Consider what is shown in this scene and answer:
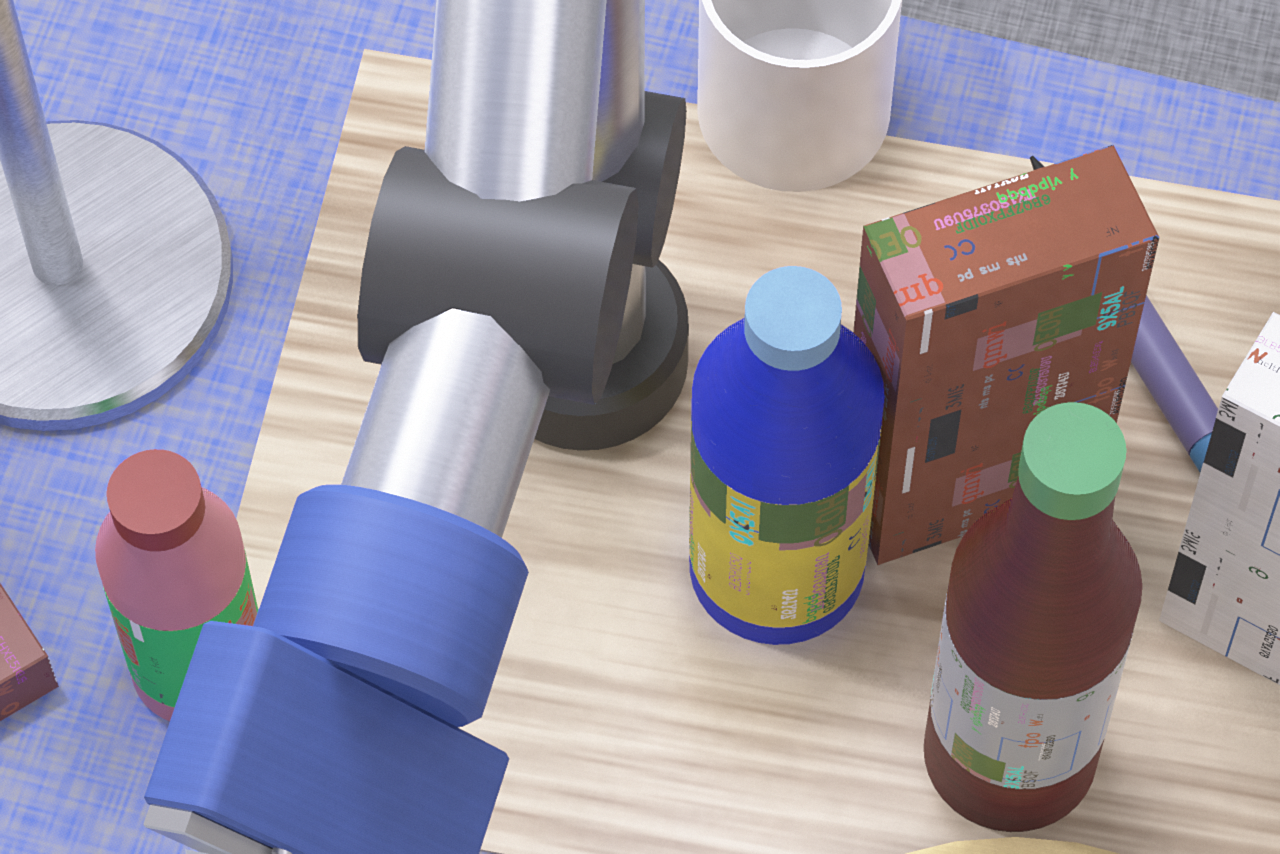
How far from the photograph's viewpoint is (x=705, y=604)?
4.424 ft

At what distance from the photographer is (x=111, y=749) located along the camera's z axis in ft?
4.369

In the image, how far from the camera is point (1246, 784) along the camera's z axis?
1322 mm

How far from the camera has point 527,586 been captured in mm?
1357

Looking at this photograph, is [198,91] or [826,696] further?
[198,91]

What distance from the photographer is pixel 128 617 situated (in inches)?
49.70

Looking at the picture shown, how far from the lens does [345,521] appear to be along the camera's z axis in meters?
0.953

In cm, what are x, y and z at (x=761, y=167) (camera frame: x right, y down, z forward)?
(4.5, -9.5, 141.9)

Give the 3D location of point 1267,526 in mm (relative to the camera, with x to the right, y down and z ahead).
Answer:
(203, 32, 1250)

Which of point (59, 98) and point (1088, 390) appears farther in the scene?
point (59, 98)

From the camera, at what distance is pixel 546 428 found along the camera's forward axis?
1.367m

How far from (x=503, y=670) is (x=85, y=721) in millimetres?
146

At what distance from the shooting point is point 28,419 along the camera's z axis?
1.378m

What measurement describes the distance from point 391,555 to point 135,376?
454 mm

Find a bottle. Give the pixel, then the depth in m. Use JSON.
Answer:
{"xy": [168, 569], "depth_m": 1.237}

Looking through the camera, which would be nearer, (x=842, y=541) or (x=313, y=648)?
(x=313, y=648)

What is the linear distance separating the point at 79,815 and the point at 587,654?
0.183m

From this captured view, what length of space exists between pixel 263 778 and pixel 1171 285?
0.576 meters
